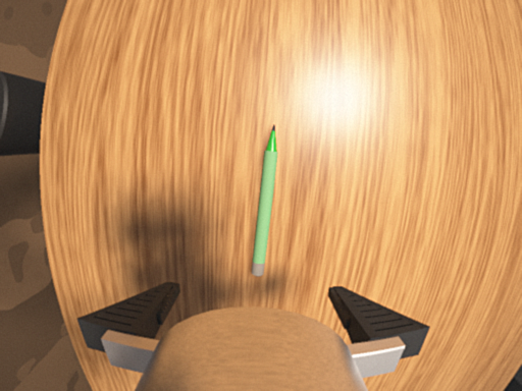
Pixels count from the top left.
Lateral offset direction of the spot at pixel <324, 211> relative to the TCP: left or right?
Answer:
right
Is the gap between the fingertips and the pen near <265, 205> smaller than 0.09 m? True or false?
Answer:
True.
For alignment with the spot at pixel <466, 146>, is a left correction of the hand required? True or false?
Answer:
False.
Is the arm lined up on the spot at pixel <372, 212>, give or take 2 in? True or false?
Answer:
False.
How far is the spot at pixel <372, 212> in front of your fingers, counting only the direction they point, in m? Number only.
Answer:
0.065
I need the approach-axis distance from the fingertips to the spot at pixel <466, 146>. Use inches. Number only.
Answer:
2.5
